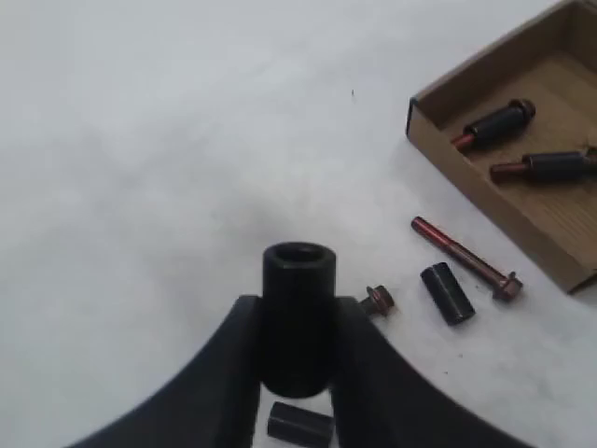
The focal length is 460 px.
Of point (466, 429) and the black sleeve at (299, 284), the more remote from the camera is the black sleeve at (299, 284).
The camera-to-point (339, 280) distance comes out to 290 millimetres.
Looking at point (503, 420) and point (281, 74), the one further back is point (281, 74).
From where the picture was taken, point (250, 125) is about 353 millimetres away.
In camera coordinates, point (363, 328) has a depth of 98 millimetres.
